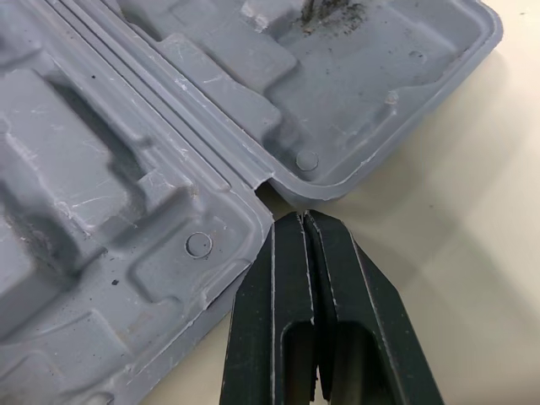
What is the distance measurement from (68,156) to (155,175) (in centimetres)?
2.5

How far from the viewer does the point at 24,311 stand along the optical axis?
0.086m

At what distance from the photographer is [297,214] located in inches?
3.66

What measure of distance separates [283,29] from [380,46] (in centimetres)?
3.9

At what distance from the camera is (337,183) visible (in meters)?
0.096

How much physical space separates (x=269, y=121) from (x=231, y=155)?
17 millimetres

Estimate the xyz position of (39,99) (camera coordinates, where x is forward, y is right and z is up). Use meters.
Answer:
(0.103, -0.073, 0.032)

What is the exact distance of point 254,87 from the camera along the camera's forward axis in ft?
0.363

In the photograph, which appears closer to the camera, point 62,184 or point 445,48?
point 62,184

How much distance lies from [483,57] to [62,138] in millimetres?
140

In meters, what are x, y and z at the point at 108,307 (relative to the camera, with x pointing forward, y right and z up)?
(0.091, -0.045, -0.030)

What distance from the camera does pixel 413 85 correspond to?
11.8 centimetres

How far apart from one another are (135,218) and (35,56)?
0.072 meters

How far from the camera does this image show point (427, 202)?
107 millimetres

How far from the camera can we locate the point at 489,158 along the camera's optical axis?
0.115m

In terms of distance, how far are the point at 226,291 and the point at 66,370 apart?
0.046m

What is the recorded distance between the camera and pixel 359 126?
0.111 m

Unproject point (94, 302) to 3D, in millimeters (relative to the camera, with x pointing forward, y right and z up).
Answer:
(92, -49, -28)

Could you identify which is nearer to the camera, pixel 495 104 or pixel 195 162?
pixel 195 162

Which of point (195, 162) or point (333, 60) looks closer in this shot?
point (195, 162)

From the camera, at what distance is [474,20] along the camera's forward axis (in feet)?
0.388
